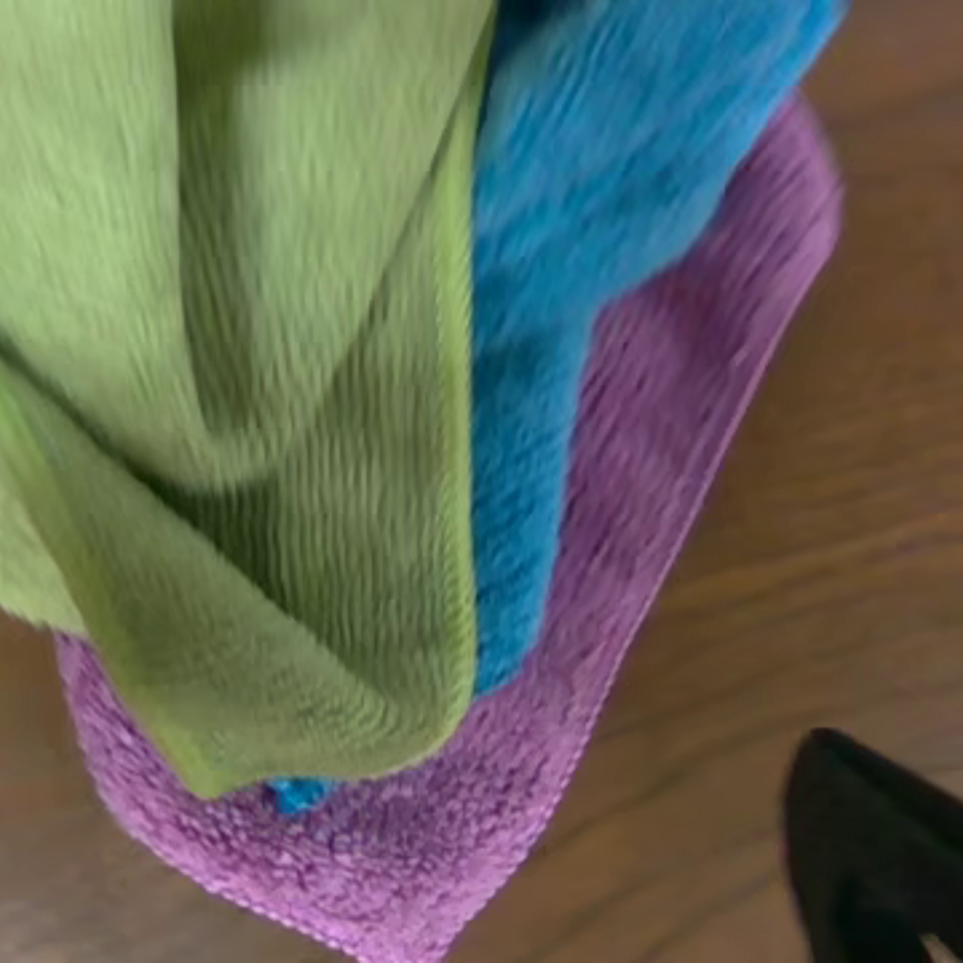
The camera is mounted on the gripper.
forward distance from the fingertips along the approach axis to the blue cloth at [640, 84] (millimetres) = 68
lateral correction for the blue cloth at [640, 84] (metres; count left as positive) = -0.039
